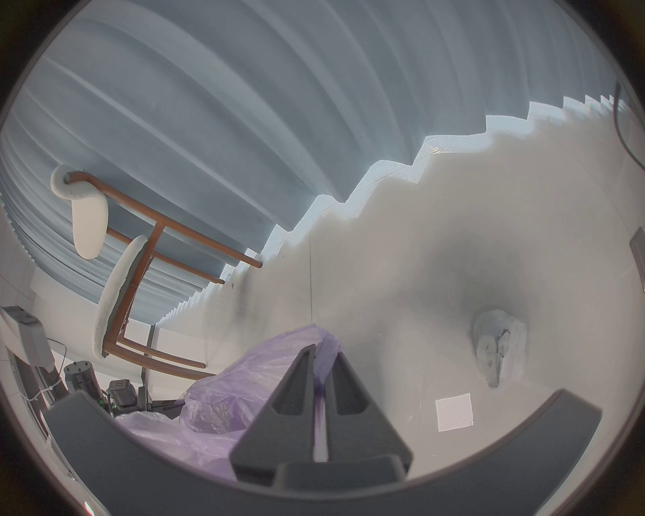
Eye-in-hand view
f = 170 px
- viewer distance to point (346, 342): 13.3 inches
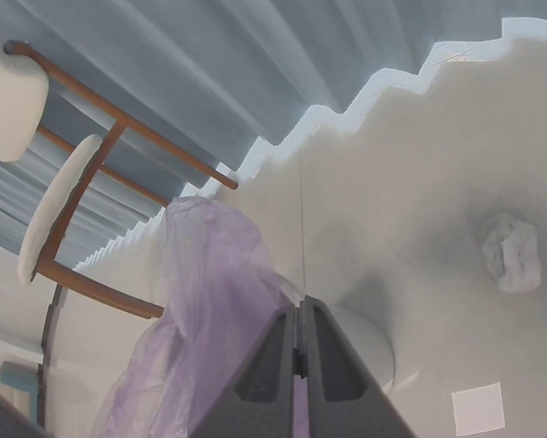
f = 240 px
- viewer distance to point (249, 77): 20.9 inches
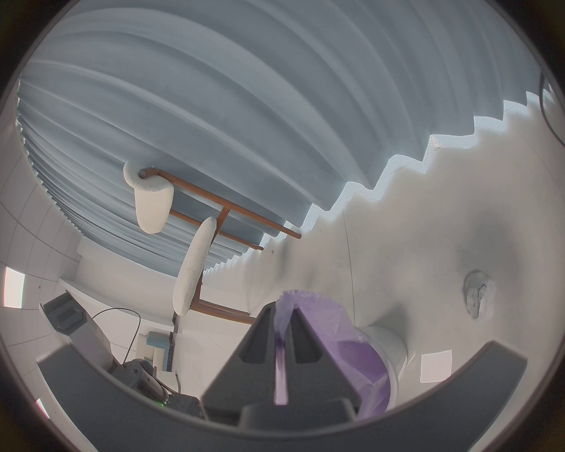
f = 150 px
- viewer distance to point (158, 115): 14.3 inches
